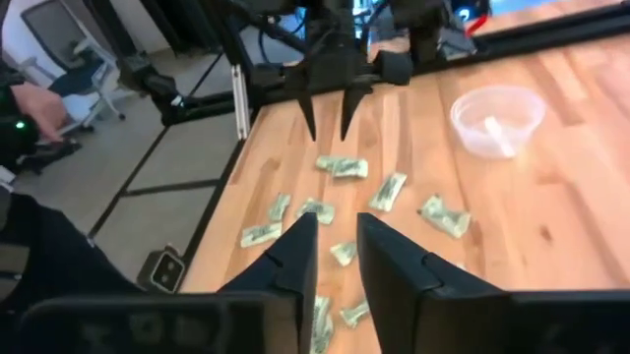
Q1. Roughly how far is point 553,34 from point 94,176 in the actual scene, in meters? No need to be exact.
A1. 3.01 meters.

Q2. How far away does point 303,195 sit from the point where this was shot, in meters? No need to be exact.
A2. 0.49 meters.

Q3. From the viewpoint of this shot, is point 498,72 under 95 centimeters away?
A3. Yep.

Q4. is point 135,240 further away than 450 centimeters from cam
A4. Nope.

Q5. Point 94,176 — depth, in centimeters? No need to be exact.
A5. 260 centimeters.

